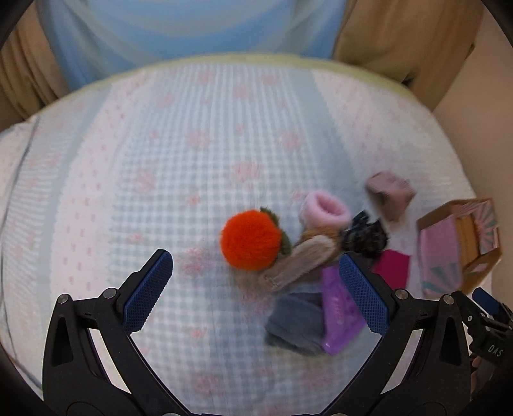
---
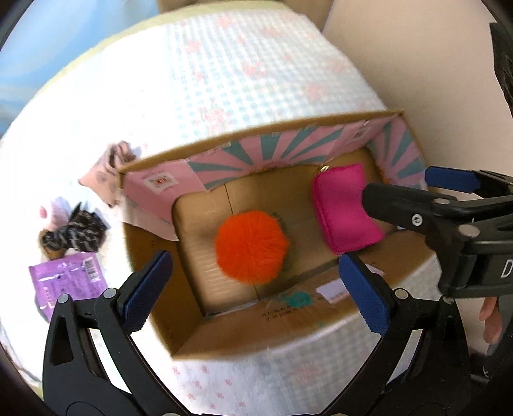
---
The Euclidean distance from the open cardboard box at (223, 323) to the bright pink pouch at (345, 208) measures 180 millimeters.
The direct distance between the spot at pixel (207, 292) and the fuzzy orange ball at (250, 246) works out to 90 millimeters.
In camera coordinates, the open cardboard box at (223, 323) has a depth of 161 millimeters.
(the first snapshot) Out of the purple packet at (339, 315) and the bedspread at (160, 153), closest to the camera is the purple packet.
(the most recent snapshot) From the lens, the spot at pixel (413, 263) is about 129 millimeters away.
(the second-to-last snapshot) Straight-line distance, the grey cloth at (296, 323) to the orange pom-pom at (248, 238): 111 millimeters.
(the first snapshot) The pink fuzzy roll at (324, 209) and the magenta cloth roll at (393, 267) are 149 millimeters apart.
